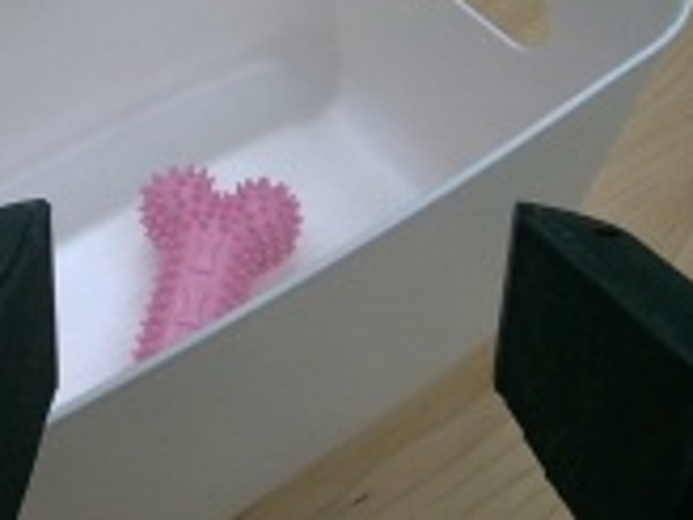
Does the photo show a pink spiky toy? yes
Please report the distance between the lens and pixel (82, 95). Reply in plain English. Roughly 352 millimetres from the viewpoint.
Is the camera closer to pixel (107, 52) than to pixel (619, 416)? no
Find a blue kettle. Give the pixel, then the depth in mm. No blue kettle in view, so I can't say.
